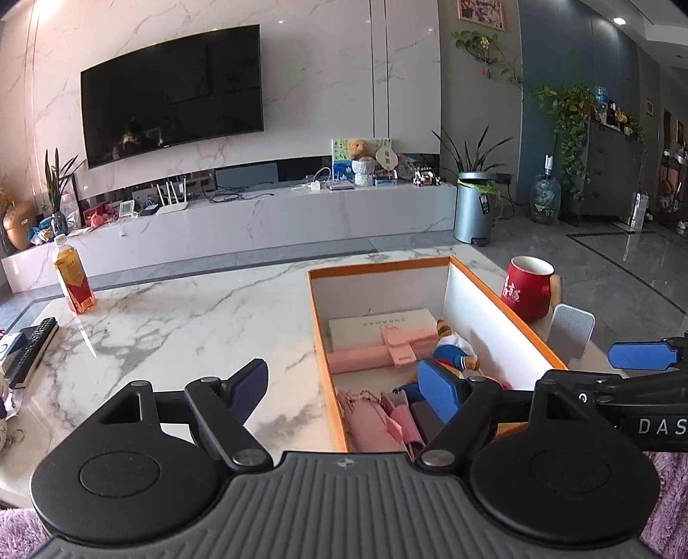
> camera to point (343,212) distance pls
The camera is 1.668 meters from point (343,212).
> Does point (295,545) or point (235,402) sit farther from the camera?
Point (235,402), I'd say.
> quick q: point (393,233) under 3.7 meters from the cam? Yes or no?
yes
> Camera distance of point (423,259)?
0.426 meters from the camera.
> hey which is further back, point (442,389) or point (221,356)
It's point (221,356).
